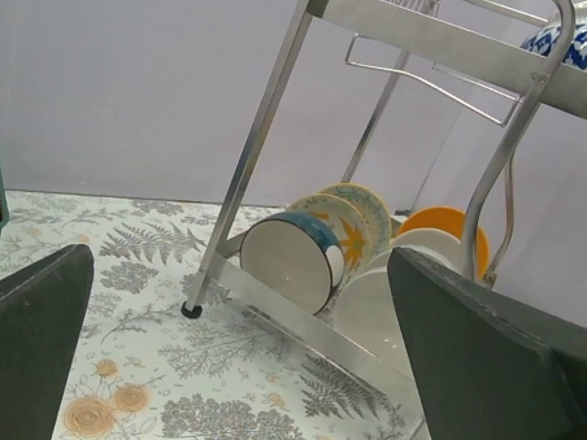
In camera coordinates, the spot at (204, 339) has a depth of 0.539 metres.
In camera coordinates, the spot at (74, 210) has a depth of 0.652 metres.
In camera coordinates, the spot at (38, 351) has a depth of 0.109 metres.
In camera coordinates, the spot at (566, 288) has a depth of 0.875 metres.
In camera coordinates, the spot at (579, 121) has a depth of 0.867 metres.
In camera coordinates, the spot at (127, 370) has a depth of 0.463 metres.
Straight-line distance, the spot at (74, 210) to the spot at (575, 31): 0.578 metres.
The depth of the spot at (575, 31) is 0.388 metres.
